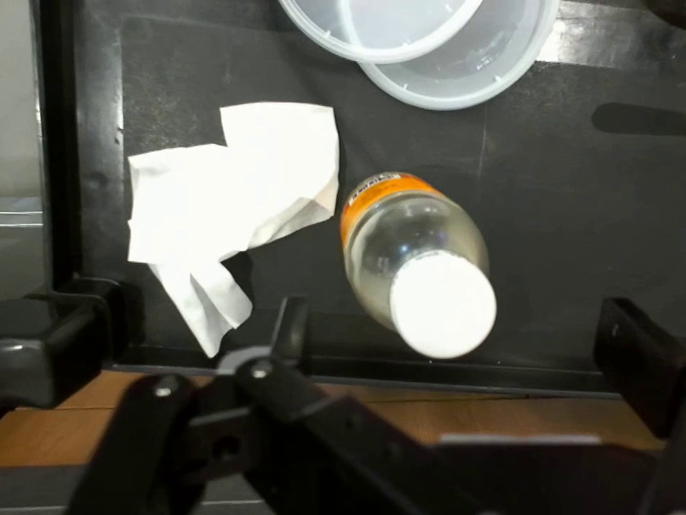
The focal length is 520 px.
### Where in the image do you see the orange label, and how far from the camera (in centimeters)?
[392, 188], 24.9 cm

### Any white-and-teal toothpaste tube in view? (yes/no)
no

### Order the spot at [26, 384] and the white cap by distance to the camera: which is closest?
white cap

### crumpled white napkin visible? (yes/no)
yes

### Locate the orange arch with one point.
orange arch not found

